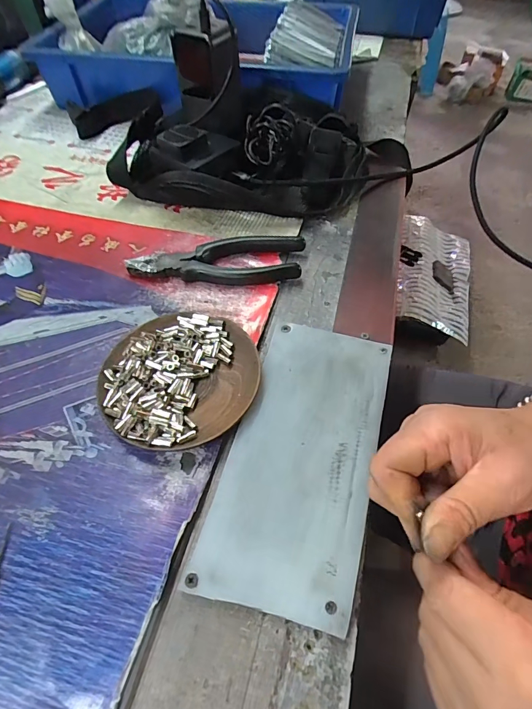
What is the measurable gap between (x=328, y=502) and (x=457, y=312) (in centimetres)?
99.5

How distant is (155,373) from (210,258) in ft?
0.454

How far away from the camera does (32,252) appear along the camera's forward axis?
1.270 feet

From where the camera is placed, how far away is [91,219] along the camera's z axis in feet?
1.368

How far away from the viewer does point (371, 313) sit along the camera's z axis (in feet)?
1.094

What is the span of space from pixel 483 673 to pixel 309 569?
0.290 ft

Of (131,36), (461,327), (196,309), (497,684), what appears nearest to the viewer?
(497,684)

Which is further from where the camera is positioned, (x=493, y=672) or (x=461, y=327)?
(x=461, y=327)

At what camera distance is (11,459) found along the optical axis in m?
0.265

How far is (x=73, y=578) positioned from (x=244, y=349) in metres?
0.181

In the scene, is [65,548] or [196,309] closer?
[65,548]

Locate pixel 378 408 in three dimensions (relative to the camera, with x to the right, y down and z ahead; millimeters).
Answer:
(80, 38, 276)

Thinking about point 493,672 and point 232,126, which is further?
point 232,126

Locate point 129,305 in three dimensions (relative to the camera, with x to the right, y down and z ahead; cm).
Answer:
(-12.2, -4.4, 34.6)

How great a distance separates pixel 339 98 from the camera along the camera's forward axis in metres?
0.494

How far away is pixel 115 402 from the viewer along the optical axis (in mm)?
270

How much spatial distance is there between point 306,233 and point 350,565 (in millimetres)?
311

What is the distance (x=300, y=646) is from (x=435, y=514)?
10.1 cm

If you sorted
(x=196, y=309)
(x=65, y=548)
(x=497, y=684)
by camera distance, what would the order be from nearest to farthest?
(x=497, y=684) < (x=65, y=548) < (x=196, y=309)

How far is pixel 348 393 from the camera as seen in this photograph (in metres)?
0.285

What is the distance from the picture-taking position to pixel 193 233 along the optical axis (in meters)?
0.404

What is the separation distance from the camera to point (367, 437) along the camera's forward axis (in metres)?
0.264

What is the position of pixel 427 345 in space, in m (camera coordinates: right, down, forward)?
(0.453, -0.025, 1.080)
